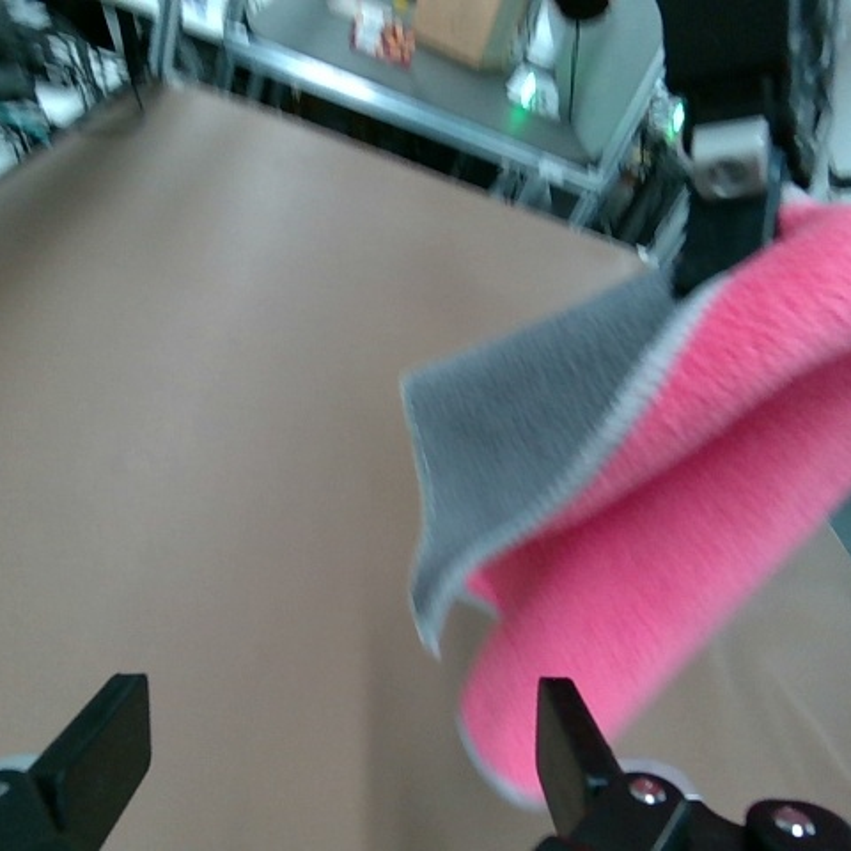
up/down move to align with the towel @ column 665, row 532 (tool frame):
18 mm up
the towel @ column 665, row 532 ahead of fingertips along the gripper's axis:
89 mm
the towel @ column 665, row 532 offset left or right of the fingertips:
112 mm right
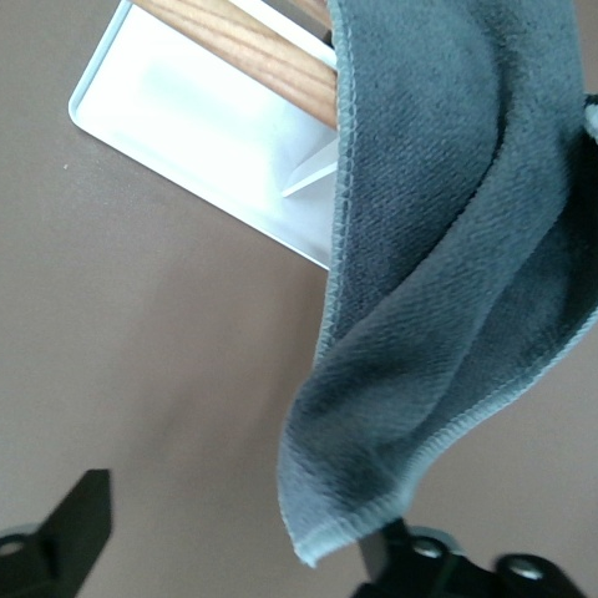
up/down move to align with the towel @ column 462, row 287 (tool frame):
70 mm up
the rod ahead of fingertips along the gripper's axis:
34 mm
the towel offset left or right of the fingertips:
63 mm right
